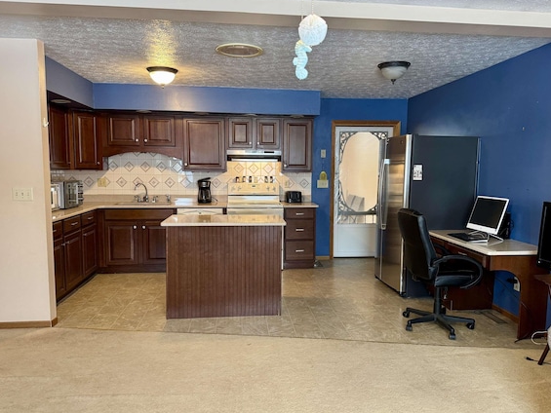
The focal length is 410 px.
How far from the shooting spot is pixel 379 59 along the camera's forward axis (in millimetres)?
3852

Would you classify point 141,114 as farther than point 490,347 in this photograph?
Yes

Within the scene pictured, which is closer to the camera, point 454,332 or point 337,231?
point 454,332

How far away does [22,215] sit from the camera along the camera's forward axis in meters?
3.46

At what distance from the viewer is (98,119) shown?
17.6ft

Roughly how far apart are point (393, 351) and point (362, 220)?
3.32m

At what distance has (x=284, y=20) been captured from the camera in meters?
2.62

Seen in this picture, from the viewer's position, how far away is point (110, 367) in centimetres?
281

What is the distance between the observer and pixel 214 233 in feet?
11.9

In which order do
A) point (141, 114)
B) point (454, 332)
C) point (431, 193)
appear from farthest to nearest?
point (141, 114) → point (431, 193) → point (454, 332)

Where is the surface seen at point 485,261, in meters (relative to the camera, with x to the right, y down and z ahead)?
(1.68, 0.44, 3.22)

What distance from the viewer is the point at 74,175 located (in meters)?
5.66

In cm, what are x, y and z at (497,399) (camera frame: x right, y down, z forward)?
(134, 116, 240)

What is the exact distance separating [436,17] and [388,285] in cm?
302

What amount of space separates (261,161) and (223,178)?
2.00 feet

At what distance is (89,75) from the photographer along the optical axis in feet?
15.4

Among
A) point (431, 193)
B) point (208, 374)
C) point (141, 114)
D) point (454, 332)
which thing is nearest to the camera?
point (208, 374)

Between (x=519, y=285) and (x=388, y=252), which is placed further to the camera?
(x=388, y=252)

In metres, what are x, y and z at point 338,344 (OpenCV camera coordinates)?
(0.50, 1.08, 3.18)

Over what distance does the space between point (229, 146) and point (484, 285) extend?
3.50 m

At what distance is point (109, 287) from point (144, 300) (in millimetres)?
721

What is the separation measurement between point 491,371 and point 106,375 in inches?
102

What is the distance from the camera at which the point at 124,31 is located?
3.15 metres
